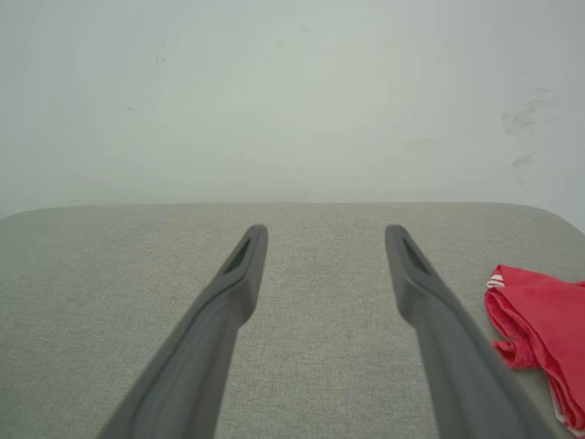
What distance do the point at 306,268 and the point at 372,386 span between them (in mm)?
157

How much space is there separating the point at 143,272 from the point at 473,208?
1.652 ft

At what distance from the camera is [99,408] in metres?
0.257

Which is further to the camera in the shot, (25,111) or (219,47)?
(25,111)

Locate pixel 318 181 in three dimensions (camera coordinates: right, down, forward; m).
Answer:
(0.061, -0.090, 0.689)

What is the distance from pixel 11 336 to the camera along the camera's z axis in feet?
1.086

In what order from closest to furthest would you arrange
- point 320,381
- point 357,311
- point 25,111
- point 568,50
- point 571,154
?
point 320,381, point 357,311, point 568,50, point 571,154, point 25,111

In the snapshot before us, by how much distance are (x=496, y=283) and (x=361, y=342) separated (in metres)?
0.169

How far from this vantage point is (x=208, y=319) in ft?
0.241

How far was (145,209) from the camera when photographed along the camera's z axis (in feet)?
1.968

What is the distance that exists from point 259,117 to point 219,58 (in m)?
0.134

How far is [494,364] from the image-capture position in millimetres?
54

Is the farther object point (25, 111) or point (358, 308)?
point (25, 111)

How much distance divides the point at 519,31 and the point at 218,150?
0.639 metres

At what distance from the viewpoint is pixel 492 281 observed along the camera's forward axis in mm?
306

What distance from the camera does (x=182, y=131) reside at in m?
0.696

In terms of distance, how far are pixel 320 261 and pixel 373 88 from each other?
1.282 ft

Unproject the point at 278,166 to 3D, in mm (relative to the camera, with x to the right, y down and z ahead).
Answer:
(-32, -123, 691)

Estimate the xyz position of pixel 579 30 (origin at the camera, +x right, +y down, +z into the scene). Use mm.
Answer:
(504, -335, 446)

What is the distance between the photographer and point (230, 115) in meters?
0.654

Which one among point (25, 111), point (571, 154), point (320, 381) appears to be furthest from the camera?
point (25, 111)

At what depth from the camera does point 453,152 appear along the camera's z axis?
595 millimetres

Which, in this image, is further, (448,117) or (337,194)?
(337,194)
